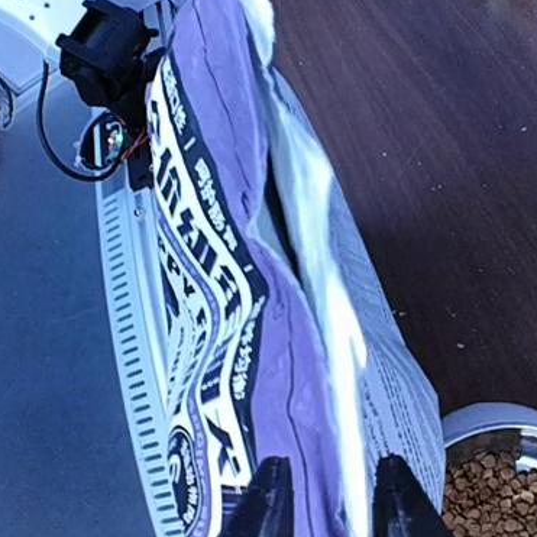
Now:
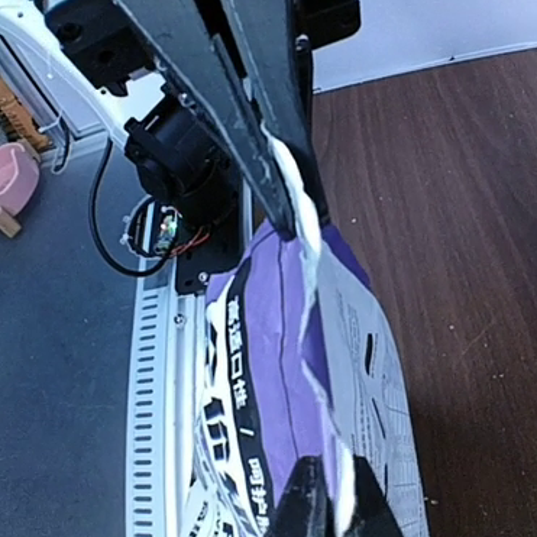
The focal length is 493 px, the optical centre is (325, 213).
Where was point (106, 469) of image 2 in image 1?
[99, 368]
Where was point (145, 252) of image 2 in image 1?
[98, 167]
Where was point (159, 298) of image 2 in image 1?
[118, 201]
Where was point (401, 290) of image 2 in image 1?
[332, 133]
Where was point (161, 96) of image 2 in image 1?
[84, 11]
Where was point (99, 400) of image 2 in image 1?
[80, 307]
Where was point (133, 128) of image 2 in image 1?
[64, 41]
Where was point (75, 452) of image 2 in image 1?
[69, 363]
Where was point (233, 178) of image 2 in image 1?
hidden
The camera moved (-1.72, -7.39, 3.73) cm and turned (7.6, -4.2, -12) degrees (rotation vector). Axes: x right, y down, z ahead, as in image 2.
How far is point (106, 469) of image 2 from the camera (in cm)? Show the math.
In image 1: (99, 368)
Lens distortion: too large to triangulate
Estimated depth ≈ 36.7 cm
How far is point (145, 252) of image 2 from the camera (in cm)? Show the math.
In image 1: (98, 167)
Lens distortion: too large to triangulate
Estimated depth ≈ 49.7 cm
